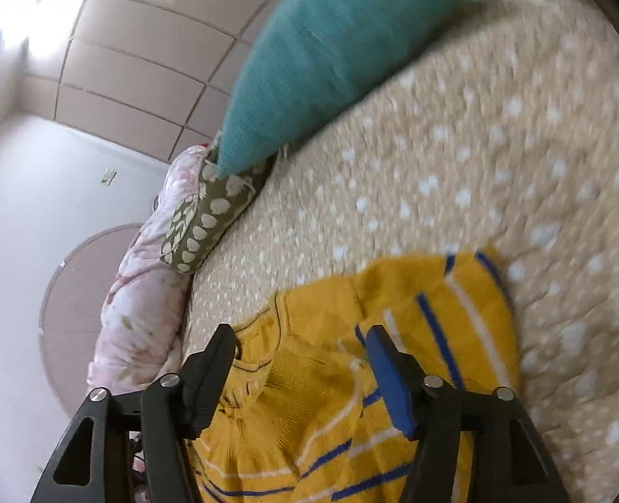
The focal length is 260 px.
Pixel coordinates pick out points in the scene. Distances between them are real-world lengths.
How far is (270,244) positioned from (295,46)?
0.835 feet

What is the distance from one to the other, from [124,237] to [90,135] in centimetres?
118.2

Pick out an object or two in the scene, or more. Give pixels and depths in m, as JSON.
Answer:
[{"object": "teal cushion", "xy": [326, 52], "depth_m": 0.209}, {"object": "ceiling panels", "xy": [125, 74], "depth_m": 1.234}]

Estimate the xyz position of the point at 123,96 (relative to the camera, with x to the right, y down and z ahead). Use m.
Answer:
(-1.424, -1.229, 1.378)

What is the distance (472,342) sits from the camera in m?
0.10

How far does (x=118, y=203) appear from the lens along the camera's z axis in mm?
1534

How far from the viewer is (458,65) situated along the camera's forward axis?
142 mm

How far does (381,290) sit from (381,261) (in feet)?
0.07

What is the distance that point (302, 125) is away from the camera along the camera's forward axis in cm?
28.4

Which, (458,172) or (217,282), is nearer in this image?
(458,172)

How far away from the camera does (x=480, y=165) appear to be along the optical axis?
0.466ft

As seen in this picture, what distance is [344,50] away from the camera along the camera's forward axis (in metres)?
0.20

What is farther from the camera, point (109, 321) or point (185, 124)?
point (185, 124)

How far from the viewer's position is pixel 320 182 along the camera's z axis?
28.4 cm

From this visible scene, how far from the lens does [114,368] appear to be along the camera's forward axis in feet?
1.51

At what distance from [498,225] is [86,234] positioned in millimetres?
1940

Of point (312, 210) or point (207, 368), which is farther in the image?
point (312, 210)

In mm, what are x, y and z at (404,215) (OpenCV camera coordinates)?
(72, -28, 188)
